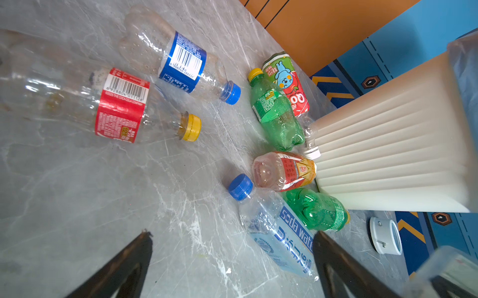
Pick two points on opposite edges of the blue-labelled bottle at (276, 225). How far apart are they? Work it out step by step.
Actual size ≈ 6.3 cm
Opposite edges: (256, 242), (293, 212)
Apparent size = √((293 − 256)² + (242 − 212)²) = 48 px
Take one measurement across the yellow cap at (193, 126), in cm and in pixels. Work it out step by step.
Actual size ≈ 2.8 cm
Opposite edges: (189, 141), (196, 116)
Apparent size = √((196 − 189)² + (141 − 116)²) = 26 px
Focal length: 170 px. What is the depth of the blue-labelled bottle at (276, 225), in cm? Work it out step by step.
Depth = focal length × actual size ÷ apparent size = 170 × 6.3 ÷ 48 = 22.3 cm
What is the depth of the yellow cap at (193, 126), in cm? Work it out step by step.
Depth = focal length × actual size ÷ apparent size = 170 × 2.8 ÷ 26 = 18.3 cm
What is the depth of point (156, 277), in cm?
17.0
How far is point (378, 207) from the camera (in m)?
0.297
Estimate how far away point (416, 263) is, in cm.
58.7
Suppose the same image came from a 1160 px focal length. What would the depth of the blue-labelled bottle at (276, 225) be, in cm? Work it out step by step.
Depth = focal length × actual size ÷ apparent size = 1160 × 6.3 ÷ 48 = 152.2 cm
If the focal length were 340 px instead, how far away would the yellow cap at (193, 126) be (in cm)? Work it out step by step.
Depth = focal length × actual size ÷ apparent size = 340 × 2.8 ÷ 26 = 36.6 cm
